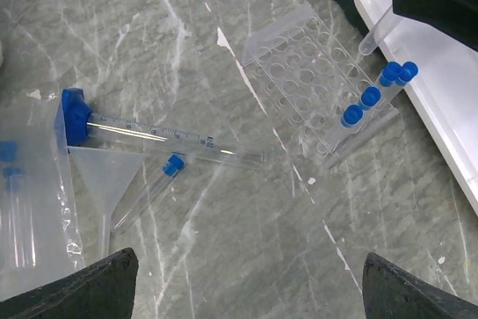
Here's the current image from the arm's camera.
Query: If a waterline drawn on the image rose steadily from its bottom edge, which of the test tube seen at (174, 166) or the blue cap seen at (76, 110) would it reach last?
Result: the blue cap
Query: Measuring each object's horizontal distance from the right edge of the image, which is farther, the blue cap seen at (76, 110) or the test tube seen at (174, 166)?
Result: the blue cap
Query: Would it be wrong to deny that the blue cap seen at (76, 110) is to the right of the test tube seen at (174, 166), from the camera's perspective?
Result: no
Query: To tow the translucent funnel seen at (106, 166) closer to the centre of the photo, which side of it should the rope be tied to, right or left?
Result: right
